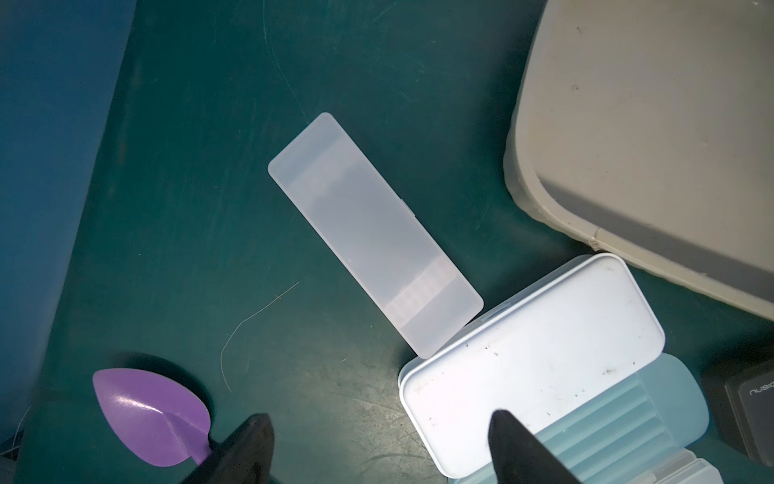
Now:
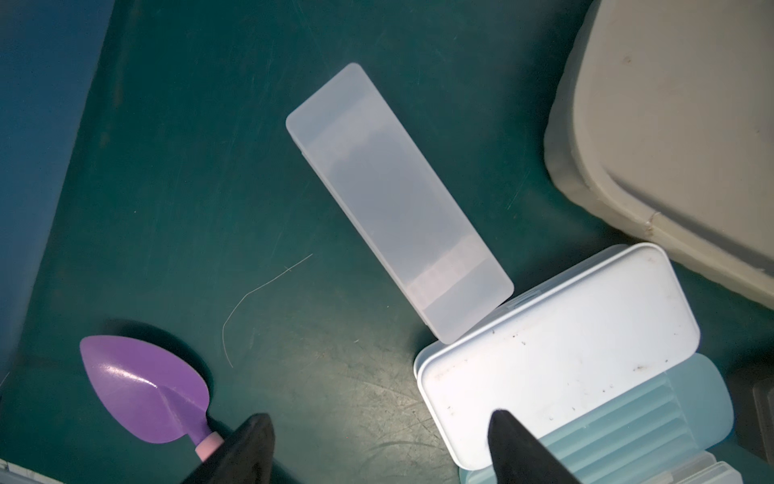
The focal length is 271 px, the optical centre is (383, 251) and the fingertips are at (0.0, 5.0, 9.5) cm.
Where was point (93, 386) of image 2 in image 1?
[105, 415]
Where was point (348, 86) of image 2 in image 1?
[320, 133]
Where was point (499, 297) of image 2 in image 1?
[470, 313]
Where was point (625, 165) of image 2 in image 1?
[581, 181]
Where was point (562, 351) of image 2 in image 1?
[534, 359]
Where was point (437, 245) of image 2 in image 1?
[411, 268]
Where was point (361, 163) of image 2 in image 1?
[337, 199]
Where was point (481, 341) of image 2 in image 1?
[456, 354]
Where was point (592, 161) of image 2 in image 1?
[535, 186]
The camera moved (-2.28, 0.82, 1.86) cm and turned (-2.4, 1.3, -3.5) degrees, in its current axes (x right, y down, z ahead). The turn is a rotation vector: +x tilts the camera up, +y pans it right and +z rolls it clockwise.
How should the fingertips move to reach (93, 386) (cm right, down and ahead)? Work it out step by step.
Match in image 1: (105, 415)
Lens distortion: small
With the camera's turn undone = (105, 415) rotated by (2.4, -1.3, 3.5) degrees = (89, 386)
Shift in x = 89 - 93 = -4 px, too small to triangulate
Depth: about 20.2 cm
Right of the camera: about -21.7 cm
Down from the camera: about 9.4 cm
Offset = (right, down, depth) - fingertips = (-21.7, 9.4, 20.2) - (0.0, 5.0, 9.5) = (-21.7, 4.4, 10.7) cm
Would the fingertips close on that exact spot? no
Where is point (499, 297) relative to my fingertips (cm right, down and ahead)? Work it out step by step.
Match in image 1: (470, 313)
Lens distortion: small
With the camera's turn undone = (470, 313) rotated by (2.4, -1.3, 3.5) degrees = (459, 306)
Shift in x = 459 - 499 = -40 px
Pixels from centre = 459 - 383 = 76 px
Depth = (focal length * move right - pixels from centre * move ahead) / shift = (271 * (-2.28) - 76 * 1.86) / (-40) = (-617.88 - 141.36) / (-40) = -759.24 / (-40) = 19.0 cm
Right of the camera: about 8.2 cm
Down from the camera: about 3.0 cm
Offset = (right, down, depth) - fingertips = (8.2, 3.0, 19.0) - (0.0, 5.0, 9.5) = (8.2, -2.0, 9.5) cm
Would the fingertips close on that exact spot? no
